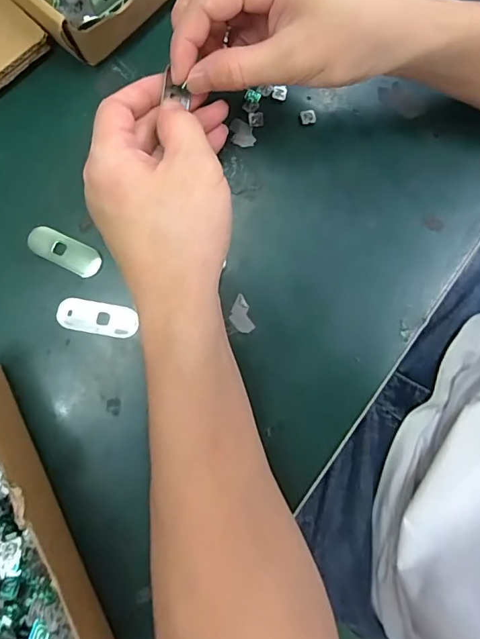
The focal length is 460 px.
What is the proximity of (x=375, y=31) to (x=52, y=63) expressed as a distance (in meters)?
0.213

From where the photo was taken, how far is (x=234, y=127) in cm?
29.3

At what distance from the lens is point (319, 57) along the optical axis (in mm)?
202

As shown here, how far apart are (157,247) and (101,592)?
192 mm

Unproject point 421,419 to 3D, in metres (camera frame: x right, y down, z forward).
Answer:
(0.148, 0.069, 0.449)

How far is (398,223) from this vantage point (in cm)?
31.0

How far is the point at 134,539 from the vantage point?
29.0 centimetres

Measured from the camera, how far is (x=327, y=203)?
30.6 centimetres

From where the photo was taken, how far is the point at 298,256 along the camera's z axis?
0.996 feet

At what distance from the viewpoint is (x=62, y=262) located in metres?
0.277

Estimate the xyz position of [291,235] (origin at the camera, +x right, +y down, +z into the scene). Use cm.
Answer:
(3.1, -6.2, 30.3)

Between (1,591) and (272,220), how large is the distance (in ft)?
0.796

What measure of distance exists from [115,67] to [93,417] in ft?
0.765

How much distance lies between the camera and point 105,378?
0.931 feet

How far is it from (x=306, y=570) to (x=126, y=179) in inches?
8.05

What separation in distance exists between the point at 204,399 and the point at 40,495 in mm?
104

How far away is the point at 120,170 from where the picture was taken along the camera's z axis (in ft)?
0.624

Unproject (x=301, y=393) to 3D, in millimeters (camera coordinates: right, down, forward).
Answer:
(32, 34, 298)
